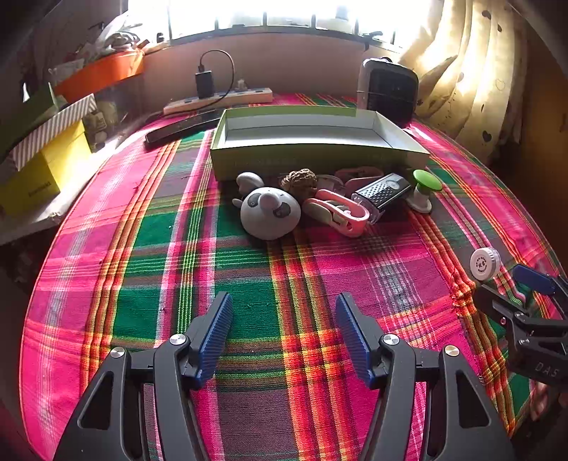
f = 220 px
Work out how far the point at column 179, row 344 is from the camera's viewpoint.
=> 2.7 inches
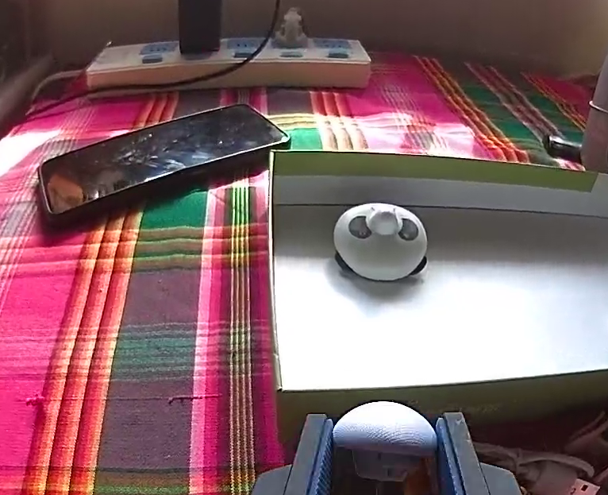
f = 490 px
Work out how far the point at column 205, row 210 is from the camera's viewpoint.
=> 10.6 inches
